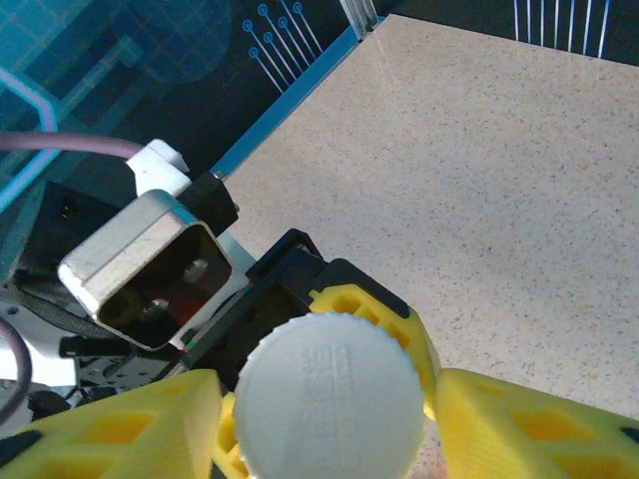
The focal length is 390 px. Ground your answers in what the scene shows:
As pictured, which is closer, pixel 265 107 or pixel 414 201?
pixel 414 201

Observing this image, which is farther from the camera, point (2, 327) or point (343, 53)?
point (343, 53)

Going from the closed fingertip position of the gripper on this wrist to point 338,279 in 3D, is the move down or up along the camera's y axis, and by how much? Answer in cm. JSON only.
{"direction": "up", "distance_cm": 1.9}

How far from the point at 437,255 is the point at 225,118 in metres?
0.475

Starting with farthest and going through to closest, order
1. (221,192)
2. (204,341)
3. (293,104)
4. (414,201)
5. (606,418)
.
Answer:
(293,104), (414,201), (204,341), (221,192), (606,418)

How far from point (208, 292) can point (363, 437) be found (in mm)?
87

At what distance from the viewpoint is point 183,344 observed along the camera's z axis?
0.174 meters

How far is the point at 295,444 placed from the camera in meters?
0.079

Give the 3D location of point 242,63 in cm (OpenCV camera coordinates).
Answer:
(-13.7, -31.3, 67.4)

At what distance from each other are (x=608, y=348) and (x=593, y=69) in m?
0.331

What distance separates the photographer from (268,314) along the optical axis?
17.4 centimetres

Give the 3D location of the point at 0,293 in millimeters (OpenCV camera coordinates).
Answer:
(-145, 23, 175)

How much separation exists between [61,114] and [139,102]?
109 millimetres

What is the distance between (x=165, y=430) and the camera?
0.064 metres

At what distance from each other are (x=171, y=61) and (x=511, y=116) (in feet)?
1.655

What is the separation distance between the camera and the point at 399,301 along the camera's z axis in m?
0.154

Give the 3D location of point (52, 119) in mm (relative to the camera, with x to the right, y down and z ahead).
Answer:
(-388, -180, 559)

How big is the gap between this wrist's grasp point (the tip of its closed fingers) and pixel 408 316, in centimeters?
6.6

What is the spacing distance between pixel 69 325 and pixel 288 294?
0.113m

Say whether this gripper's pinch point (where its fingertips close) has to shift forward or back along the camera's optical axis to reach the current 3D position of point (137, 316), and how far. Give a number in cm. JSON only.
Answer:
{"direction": "forward", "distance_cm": 3.1}

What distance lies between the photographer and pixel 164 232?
118 mm

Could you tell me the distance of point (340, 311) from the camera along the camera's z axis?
0.514 ft

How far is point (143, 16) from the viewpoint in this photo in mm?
557

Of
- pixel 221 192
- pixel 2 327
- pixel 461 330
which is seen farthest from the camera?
pixel 461 330

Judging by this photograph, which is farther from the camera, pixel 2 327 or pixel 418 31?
pixel 418 31

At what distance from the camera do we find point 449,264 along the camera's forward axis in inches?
16.80

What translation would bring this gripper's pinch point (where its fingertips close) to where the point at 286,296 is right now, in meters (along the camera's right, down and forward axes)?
(-0.017, -0.011, 0.083)
